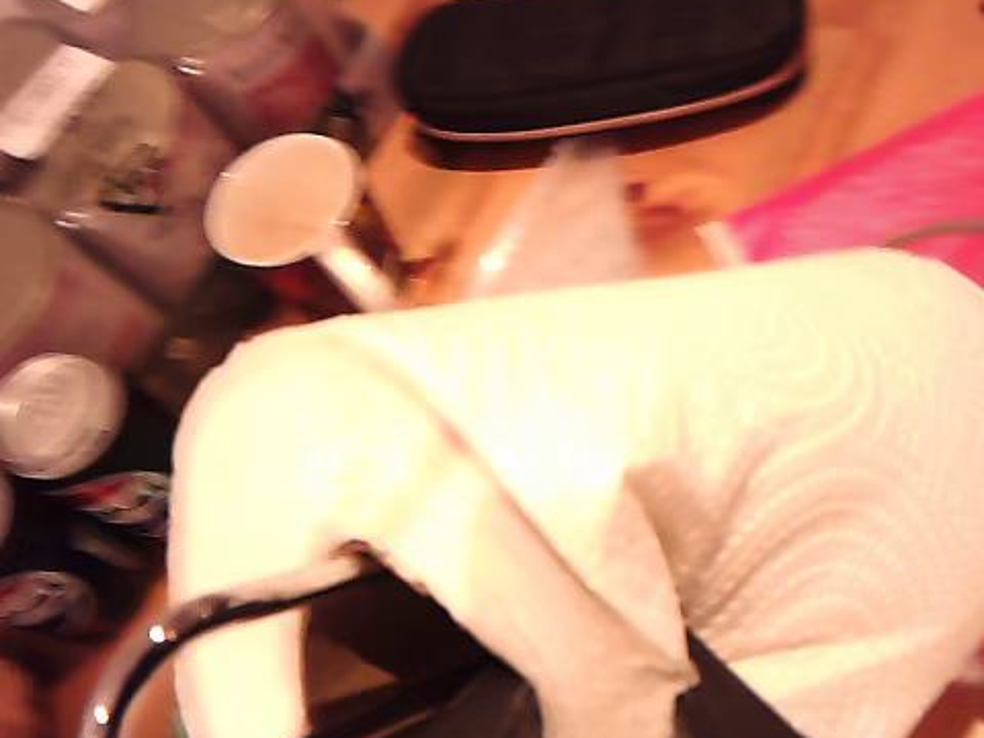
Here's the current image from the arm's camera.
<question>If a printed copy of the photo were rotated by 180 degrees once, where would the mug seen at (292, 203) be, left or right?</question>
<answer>right</answer>
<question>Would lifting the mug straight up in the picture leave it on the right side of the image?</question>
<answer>no</answer>
